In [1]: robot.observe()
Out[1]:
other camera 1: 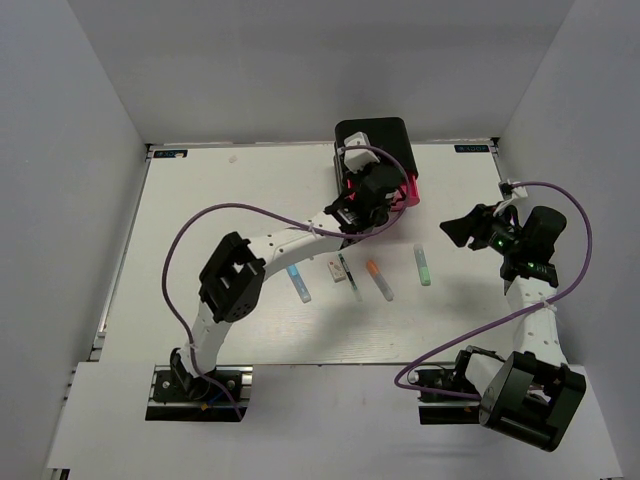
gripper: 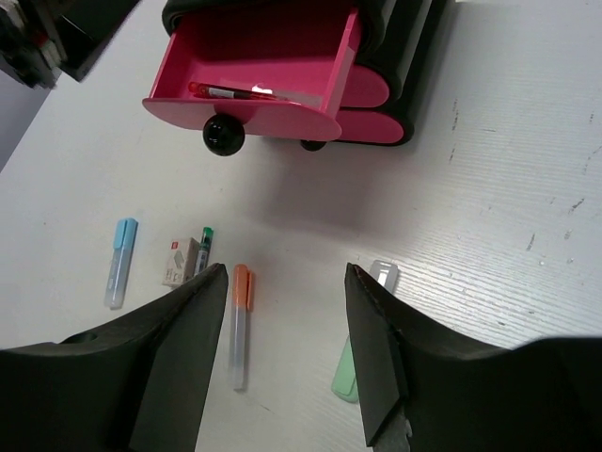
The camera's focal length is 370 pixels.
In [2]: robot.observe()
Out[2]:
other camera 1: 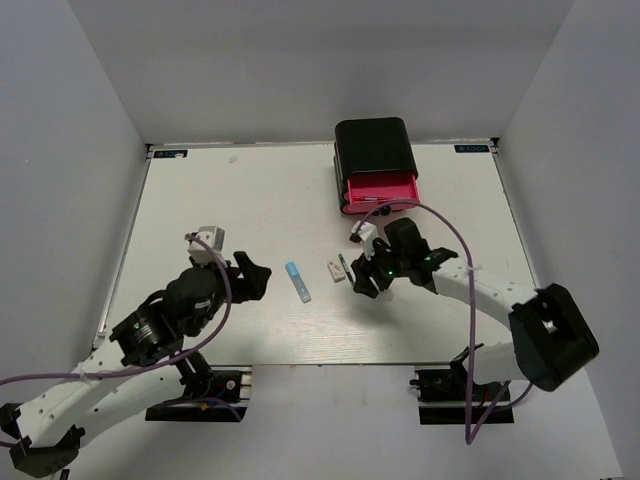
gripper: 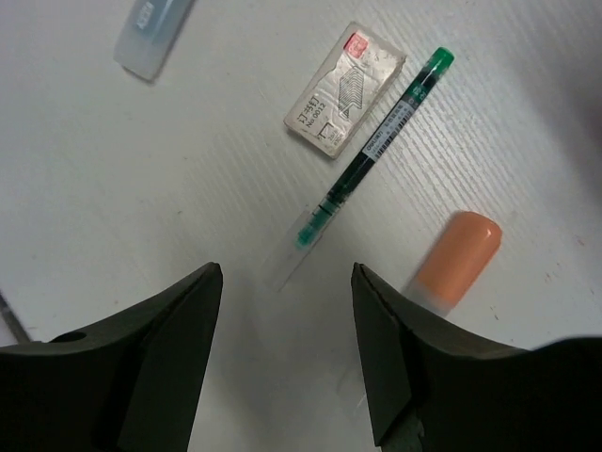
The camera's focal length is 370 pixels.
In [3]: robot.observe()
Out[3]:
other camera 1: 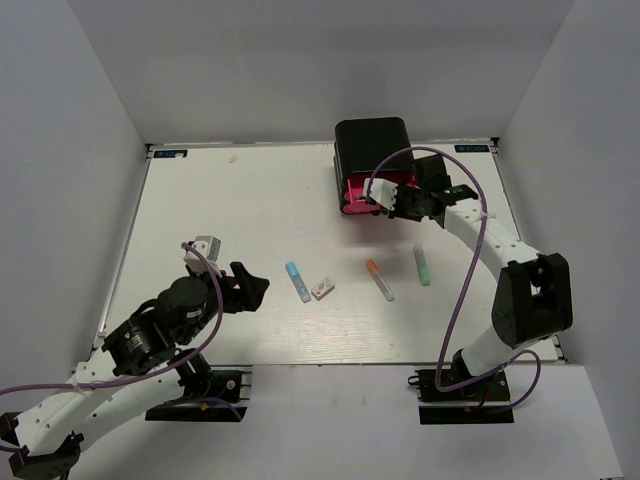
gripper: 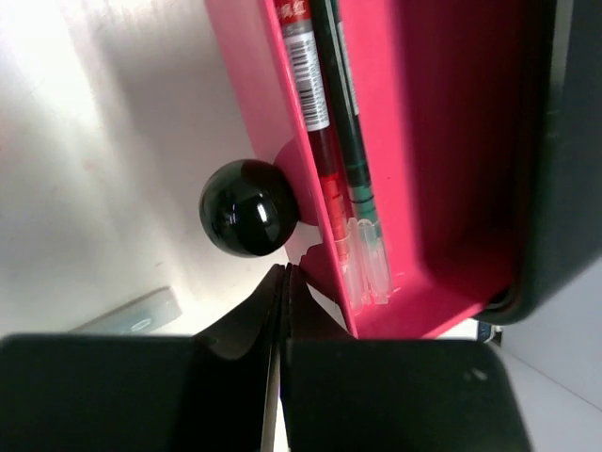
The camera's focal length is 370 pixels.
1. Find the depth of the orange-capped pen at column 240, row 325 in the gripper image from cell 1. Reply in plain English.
The z-distance from the camera to the orange-capped pen at column 240, row 325 in the gripper image from cell 1 is 14.1 inches.
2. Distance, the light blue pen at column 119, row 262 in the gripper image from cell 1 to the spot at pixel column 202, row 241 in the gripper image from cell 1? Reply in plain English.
Measured in 3D, the distance from the light blue pen at column 119, row 262 in the gripper image from cell 1 to the spot at pixel column 202, row 241 in the gripper image from cell 1 is 5.0 inches.
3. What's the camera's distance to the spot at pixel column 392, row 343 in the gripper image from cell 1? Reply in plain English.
The estimated depth of the spot at pixel column 392, row 343 in the gripper image from cell 1 from the camera is 3.0 inches.
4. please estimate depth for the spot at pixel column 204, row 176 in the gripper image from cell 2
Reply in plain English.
From where the picture was taken, the spot at pixel column 204, row 176 in the gripper image from cell 2 is about 7.8 inches away.
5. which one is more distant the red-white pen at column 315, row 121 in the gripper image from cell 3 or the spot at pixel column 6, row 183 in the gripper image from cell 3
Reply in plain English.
Given the red-white pen at column 315, row 121 in the gripper image from cell 3 and the spot at pixel column 6, row 183 in the gripper image from cell 3, the farther one from the lens is the spot at pixel column 6, row 183 in the gripper image from cell 3.
